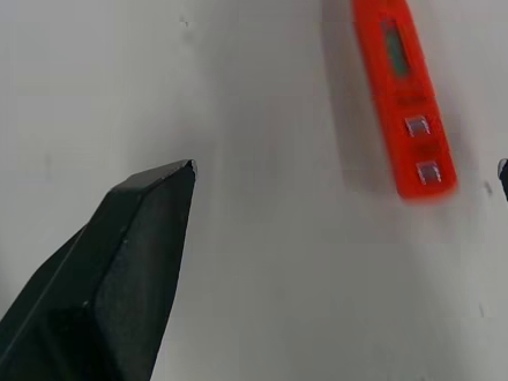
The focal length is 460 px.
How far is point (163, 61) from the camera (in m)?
0.14
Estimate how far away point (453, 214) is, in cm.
13.5
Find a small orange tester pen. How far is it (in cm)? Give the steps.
Location: (424, 173)
Endpoints: (361, 48), (415, 34)
Apparent span = √((415 - 361)² + (48 - 34)²) = 56 px
Real span ≈ 1.7 cm
Distance from the camera = focal length × real span / apparent span = 460 × 1.7 / 56 = 14.0 cm
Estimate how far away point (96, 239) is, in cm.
6.7
